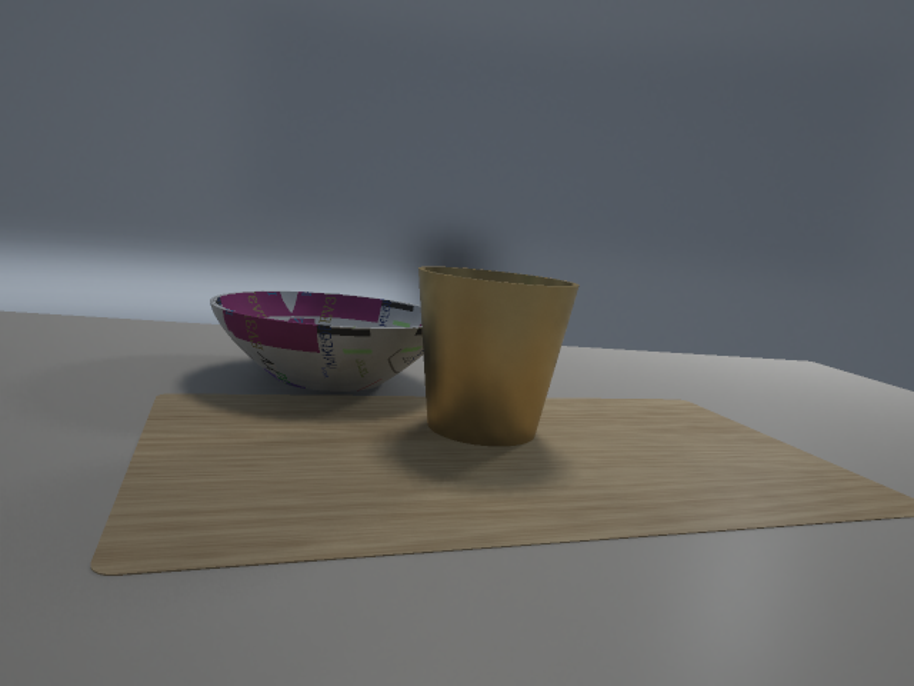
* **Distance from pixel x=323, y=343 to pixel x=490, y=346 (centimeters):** 10.6
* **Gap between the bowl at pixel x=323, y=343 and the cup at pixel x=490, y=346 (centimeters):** 1.4
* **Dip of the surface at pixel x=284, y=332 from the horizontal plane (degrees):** 66
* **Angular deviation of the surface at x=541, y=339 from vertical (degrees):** 9
